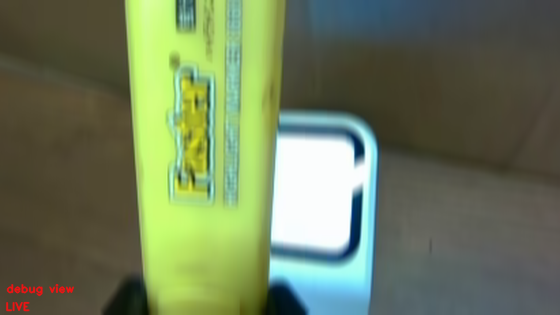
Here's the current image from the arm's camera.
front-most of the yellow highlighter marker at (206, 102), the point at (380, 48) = the yellow highlighter marker at (206, 102)
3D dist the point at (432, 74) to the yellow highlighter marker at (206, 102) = 26.3 centimetres
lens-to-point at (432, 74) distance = 30.4 centimetres
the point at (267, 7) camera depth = 6.6 centimetres
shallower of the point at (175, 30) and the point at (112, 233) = the point at (175, 30)
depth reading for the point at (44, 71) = 52.5 centimetres
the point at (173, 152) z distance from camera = 7.1 centimetres
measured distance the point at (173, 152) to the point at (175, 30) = 1.9 centimetres
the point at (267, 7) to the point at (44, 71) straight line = 55.5 centimetres
